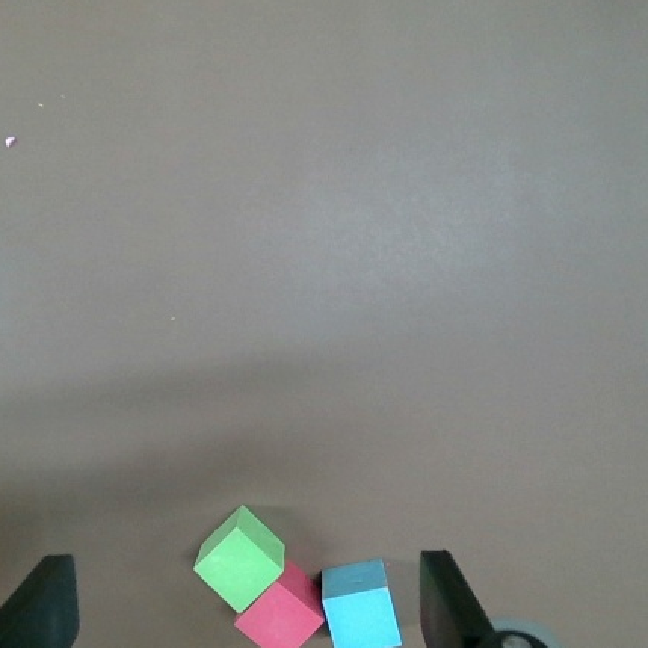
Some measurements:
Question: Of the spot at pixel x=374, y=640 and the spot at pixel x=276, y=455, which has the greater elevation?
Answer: The spot at pixel x=374, y=640.

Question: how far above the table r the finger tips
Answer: 40.7 centimetres.

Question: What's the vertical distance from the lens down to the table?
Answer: 56.4 centimetres.

